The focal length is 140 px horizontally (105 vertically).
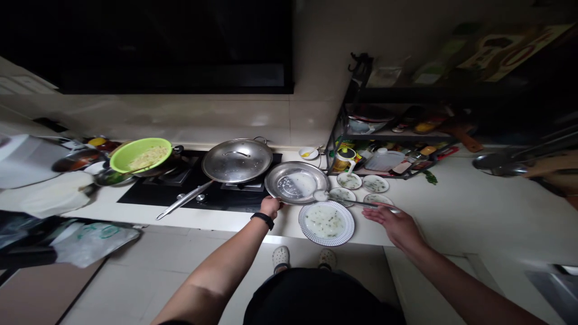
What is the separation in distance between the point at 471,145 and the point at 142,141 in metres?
1.292

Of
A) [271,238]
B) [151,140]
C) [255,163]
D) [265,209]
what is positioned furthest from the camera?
[271,238]

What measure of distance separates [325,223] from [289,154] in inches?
19.85

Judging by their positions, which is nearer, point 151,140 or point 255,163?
point 255,163

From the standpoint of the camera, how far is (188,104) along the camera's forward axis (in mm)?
930

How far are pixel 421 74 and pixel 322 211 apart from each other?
660 mm

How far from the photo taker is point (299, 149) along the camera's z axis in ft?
2.650

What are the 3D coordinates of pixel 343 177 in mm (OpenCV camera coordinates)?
(279, 95, 688)

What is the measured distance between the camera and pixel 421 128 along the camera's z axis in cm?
49.4

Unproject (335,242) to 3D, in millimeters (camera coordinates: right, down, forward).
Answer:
(168, 369, 488)

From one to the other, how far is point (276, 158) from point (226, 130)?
1.436 feet

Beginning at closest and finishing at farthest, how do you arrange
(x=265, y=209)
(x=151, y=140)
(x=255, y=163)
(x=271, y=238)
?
(x=265, y=209) → (x=255, y=163) → (x=151, y=140) → (x=271, y=238)

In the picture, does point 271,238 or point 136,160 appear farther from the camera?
point 271,238

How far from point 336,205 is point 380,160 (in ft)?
1.161

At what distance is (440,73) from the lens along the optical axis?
0.366 metres

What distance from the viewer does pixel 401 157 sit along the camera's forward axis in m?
0.636

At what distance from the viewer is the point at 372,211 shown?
0.406m

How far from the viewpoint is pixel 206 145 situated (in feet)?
3.282

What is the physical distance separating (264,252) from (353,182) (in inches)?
46.53

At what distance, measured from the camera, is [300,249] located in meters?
1.164

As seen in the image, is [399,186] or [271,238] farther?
[271,238]

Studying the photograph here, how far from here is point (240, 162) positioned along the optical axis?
61.5cm

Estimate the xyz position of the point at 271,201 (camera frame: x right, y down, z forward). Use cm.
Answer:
(-5.6, 18.1, 48.8)
